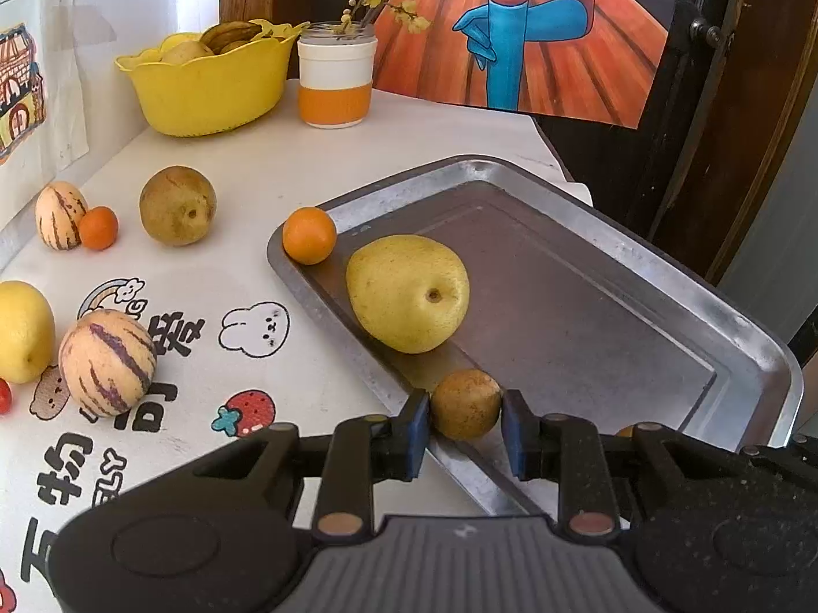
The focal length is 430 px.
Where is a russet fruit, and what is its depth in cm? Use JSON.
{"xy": [466, 401], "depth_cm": 13.7}
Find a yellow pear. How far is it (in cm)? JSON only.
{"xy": [408, 292], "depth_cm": 17.6}
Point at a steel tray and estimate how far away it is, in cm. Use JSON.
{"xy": [752, 352], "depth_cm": 22.5}
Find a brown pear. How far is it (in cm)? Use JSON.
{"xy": [178, 206], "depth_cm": 21.9}
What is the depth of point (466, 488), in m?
0.152
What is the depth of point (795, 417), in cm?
17.9
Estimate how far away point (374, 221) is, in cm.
28.7
